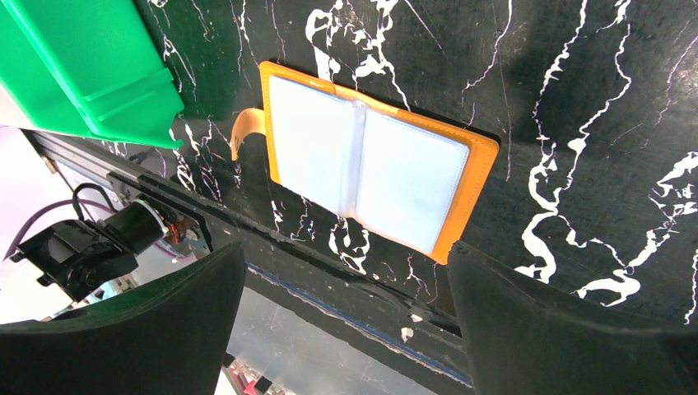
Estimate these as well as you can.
Operator: Please tell me how long the card holder is.
1: 71 millimeters
2: 170 millimeters
3: 110 millimeters
4: 262 millimeters
Robot: 2
